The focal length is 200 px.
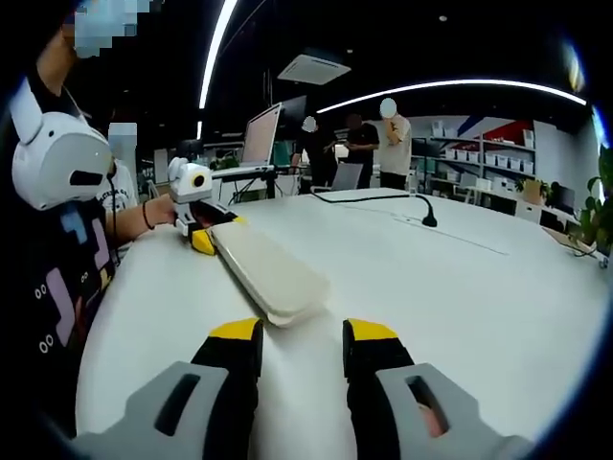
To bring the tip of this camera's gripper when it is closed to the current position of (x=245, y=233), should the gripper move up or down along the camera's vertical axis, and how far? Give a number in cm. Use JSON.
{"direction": "up", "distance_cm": 5.0}

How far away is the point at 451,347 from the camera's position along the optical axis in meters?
0.11

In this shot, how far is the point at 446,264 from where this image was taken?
23.2 cm

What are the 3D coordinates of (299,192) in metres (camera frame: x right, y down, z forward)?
(-0.047, -0.443, 2.352)

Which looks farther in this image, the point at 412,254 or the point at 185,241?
the point at 185,241

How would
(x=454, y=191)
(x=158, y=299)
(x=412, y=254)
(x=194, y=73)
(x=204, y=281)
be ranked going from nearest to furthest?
1. (x=158, y=299)
2. (x=204, y=281)
3. (x=412, y=254)
4. (x=194, y=73)
5. (x=454, y=191)

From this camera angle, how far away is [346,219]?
1.493 feet

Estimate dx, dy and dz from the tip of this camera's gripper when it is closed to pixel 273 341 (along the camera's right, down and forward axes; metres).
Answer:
(-0.034, 0.030, 0.009)

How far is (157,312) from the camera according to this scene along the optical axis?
0.15 m

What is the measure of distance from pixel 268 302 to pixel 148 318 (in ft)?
0.42

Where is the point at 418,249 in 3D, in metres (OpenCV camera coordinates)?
(0.183, 0.032, 0.284)

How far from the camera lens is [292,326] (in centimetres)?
15.3

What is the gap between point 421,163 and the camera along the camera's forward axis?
3442mm

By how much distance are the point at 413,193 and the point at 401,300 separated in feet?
1.13

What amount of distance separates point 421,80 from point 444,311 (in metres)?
4.27

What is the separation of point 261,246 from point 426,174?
4.05 meters

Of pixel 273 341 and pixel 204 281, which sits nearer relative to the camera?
pixel 273 341

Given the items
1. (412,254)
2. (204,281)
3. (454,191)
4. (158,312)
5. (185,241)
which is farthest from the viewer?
(454,191)

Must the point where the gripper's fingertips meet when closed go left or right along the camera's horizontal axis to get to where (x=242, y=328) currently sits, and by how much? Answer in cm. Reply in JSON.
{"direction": "left", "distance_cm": 4.1}

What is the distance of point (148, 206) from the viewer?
34.2cm

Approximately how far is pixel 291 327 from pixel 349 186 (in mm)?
2397

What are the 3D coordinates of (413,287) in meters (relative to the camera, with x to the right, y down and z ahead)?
(0.122, 0.063, 0.194)

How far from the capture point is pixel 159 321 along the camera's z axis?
0.14 m

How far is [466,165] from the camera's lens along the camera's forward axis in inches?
134.94

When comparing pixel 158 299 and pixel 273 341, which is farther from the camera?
pixel 158 299

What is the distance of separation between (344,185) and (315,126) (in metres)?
0.84

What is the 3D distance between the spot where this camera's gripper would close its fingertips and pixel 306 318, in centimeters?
3.8
